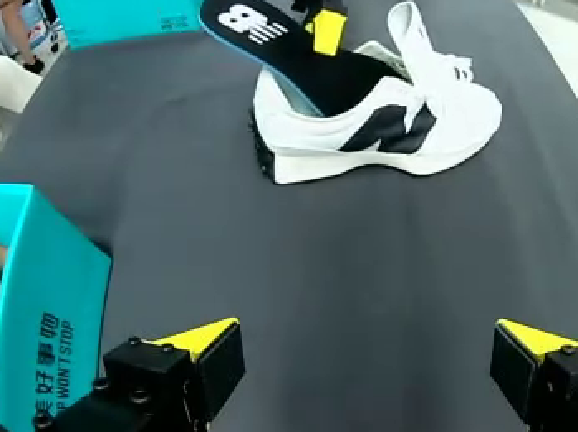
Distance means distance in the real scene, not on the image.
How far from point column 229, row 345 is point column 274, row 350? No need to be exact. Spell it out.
Two hundred nine millimetres.
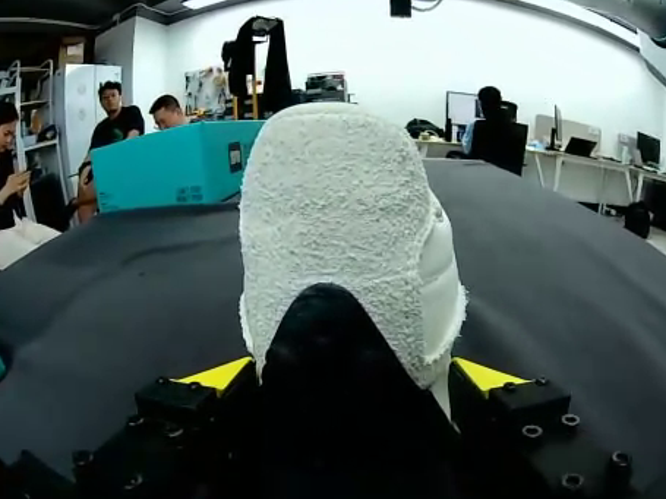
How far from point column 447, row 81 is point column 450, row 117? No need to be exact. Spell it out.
Four hundred thirty-eight millimetres.
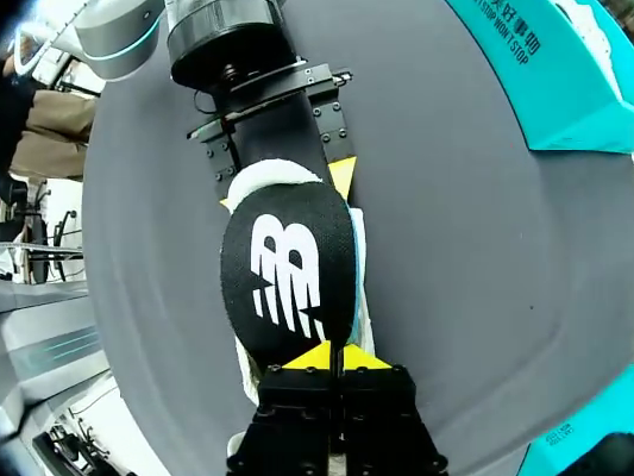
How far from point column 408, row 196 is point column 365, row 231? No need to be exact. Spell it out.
Forty-nine millimetres.
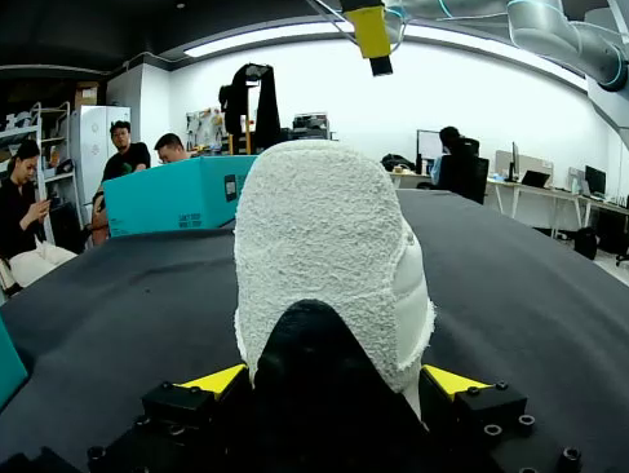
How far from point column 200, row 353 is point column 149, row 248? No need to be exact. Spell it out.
Three hundred twenty-eight millimetres.
